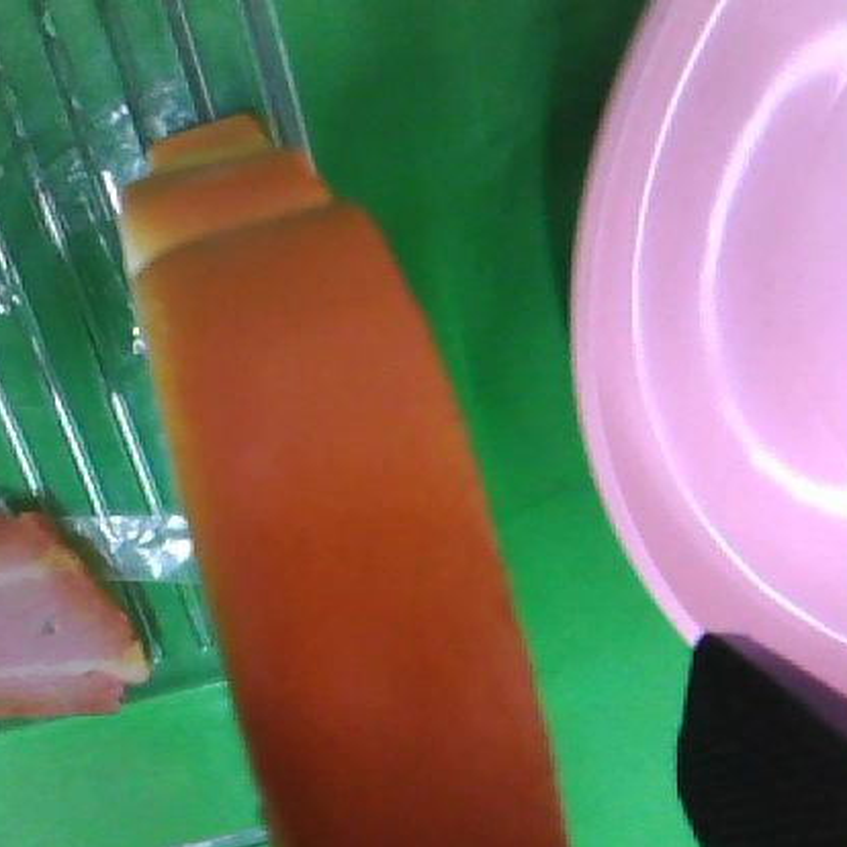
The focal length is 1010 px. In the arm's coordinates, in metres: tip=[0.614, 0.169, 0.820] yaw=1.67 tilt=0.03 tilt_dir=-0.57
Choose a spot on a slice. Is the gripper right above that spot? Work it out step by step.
Slice: pixel (27, 635)
Going straight down, the gripper lands at: (315, 440)
Offset right in the picture ≈ -0.058 m
Offset up in the picture ≈ -0.041 m
Picture right, in the arm's axes = (cos(yaw), sin(yaw)) = (cos(1.67), sin(1.67)) = (-0.099, 0.995)
Picture up, in the arm's axes = (-sin(yaw), cos(yaw)) = (-0.995, -0.099)
Move = offset right · picture right + offset up · picture up = -0.058 · (-0.099, 0.995) + (-0.041) · (-0.995, -0.099) = (0.047, -0.054) m
Target = tip + move = (0.614, 0.169) + (0.047, -0.054) = (0.661, 0.115) m
Length of the move = √(0.047² + (-0.054)²) = 0.072 m
Lined up (within 0.02 m)? 0.072 ≥ 0.02, so no
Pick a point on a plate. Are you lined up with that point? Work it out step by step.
Plate: pixel (774, 285)
Going straight down, the gripper lands at: (315, 440)
Offset right in the picture ≈ 0.081 m
Offset up in the picture ≈ 0.034 m
Picture right, in the arm's axes = (cos(yaw), sin(yaw)) = (cos(1.67), sin(1.67)) = (-0.099, 0.995)
Picture up, in the arm's axes = (-sin(yaw), cos(yaw)) = (-0.995, -0.099)
Move = offset right · picture right + offset up · picture up = 0.081 · (-0.099, 0.995) + 0.034 · (-0.995, -0.099) = (-0.042, 0.077) m
Target = tip + move = (0.614, 0.169) + (-0.042, 0.077) = (0.572, 0.246) m
Length of the move = √((-0.042)² + 0.077²) = 0.088 m
Lined up (within 0.02 m)? 0.088 ≥ 0.02, so no
